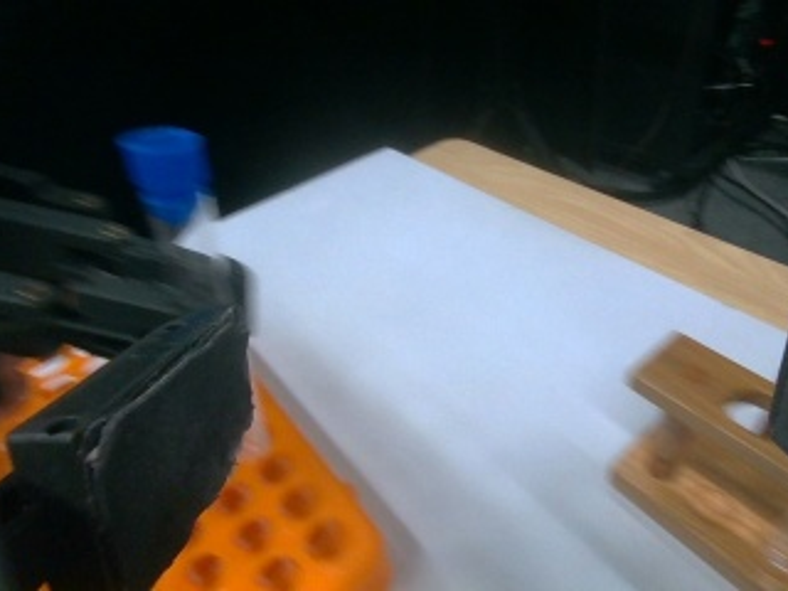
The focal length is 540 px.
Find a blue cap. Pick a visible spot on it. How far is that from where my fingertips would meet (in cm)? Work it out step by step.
Where the fingertips would meet: pixel (497, 325), depth: about 11.2 cm
Blue cap: pixel (163, 151), depth: about 12.2 cm
Ahead = object depth - fingertip depth = 12.2 - 11.2 = 1.0 cm
Right of the fingertips: about -7.5 cm
Down from the fingertips: about -3.9 cm
Straight-line distance = sqrt(ahead^2 + right^2 + down^2) = sqrt(1.0^2 + (-7.5)^2 + (-3.9)^2) = 8.5 cm
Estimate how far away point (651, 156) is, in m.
1.53
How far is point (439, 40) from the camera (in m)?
1.48
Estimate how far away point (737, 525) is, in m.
0.23
